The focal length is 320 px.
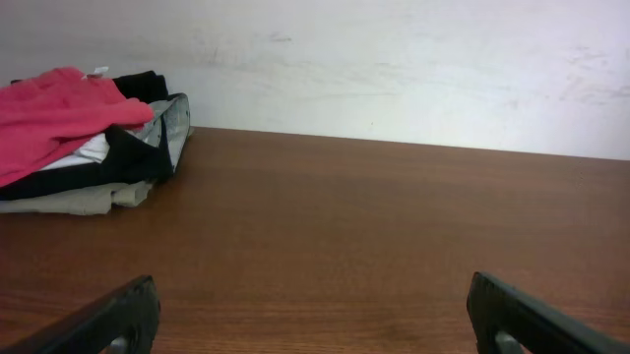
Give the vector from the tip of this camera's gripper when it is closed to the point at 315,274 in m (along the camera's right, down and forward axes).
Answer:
(-0.001, 0.065, 0.230)

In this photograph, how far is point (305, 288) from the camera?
12.12 inches

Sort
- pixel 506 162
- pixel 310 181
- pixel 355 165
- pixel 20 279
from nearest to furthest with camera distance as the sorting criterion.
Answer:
1. pixel 20 279
2. pixel 310 181
3. pixel 355 165
4. pixel 506 162

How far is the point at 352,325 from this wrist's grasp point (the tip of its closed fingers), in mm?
209

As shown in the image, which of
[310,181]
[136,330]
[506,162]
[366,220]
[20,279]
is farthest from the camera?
[506,162]

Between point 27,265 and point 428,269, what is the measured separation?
0.40m

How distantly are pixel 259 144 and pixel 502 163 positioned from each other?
453 millimetres

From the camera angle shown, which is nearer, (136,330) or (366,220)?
(136,330)

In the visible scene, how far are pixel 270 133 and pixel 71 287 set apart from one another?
406mm

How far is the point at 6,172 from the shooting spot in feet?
1.06

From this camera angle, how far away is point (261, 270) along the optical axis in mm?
322

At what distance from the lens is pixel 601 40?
0.55m

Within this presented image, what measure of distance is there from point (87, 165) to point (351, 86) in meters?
0.42

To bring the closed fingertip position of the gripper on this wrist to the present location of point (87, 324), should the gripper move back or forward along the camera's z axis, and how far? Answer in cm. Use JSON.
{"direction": "back", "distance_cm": 2.9}

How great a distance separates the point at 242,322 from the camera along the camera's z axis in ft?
0.89

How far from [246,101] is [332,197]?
0.27m

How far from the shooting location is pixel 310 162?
0.53 meters

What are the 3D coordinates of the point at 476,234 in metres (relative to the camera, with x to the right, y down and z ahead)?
(0.203, 0.072, 0.405)

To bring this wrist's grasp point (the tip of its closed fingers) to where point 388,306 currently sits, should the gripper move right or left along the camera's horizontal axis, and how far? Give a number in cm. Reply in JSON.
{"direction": "right", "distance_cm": 6.8}

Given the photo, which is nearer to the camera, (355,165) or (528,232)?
(528,232)

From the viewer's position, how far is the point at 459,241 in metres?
0.39

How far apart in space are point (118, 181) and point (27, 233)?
0.10 m

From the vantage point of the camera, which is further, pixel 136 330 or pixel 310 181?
pixel 310 181

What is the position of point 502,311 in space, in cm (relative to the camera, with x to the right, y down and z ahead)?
(4.6, 3.3, 7.8)

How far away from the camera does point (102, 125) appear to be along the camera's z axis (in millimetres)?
361

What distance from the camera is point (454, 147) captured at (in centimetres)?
64.4

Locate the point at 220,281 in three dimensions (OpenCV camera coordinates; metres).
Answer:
(-0.092, 0.100, 0.306)
